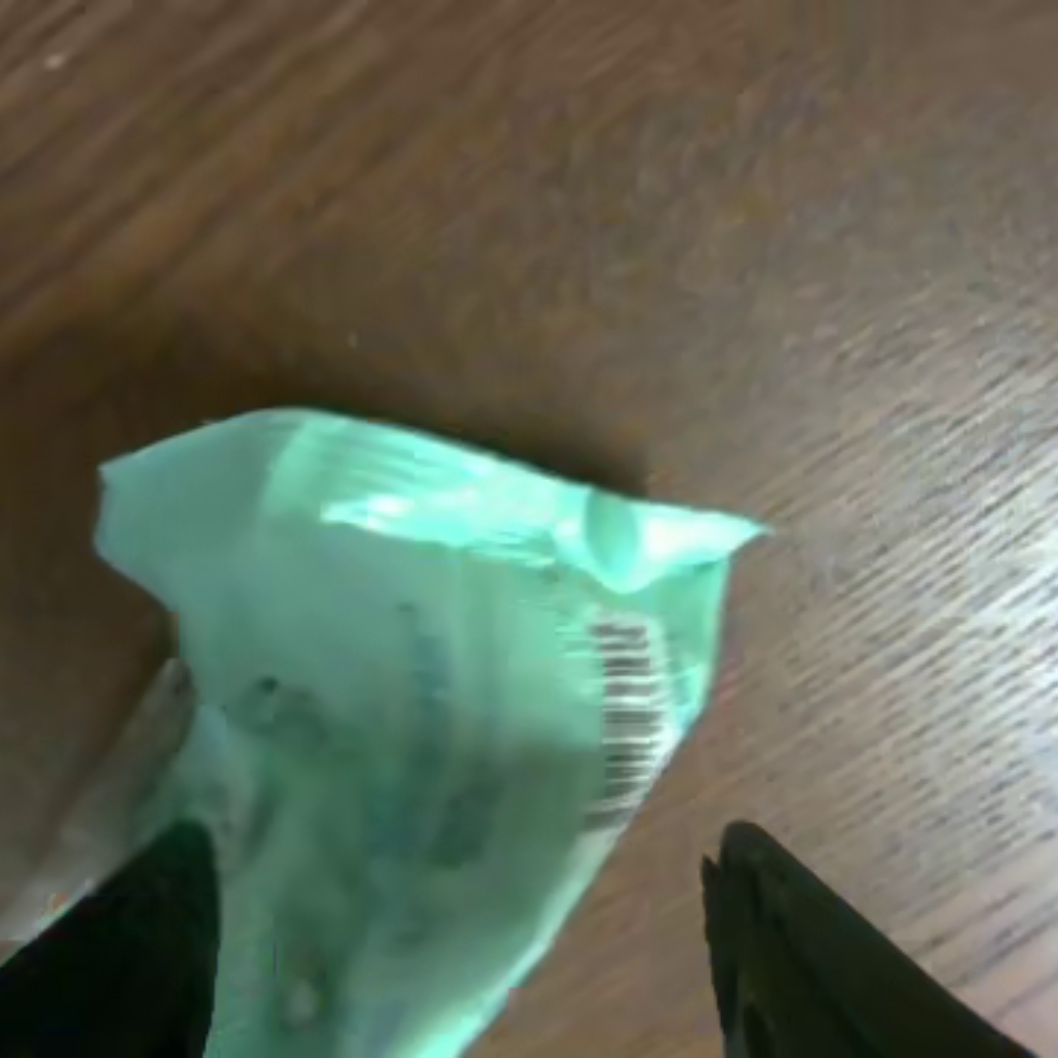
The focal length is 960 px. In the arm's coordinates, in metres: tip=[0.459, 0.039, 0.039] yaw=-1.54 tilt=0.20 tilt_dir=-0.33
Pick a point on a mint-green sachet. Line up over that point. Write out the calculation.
Mint-green sachet: pixel (445, 606)
Where the gripper would land: (437, 754)
Offset right in the image ≈ 0.002 m
Offset up in the image ≈ 0.018 m
Image right, in the arm's axes = (cos(yaw), sin(yaw)) = (cos(-1.54), sin(-1.54)) = (0.031, -1.000)
Image up, in the arm's axes = (-sin(yaw), cos(yaw)) = (1.000, 0.031)
Move = offset right · image right + offset up · image up = 0.002 · (0.031, -1.000) + 0.018 · (1.000, 0.031) = (0.018, -0.001) m
Goal = tip + move = (0.459, 0.039) + (0.018, -0.001) = (0.477, 0.038) m
Length of the move = √(0.018² + (-0.001)²) = 0.018 m
Already lined up (within 0.02 m)? 0.018 < 0.02, so yes
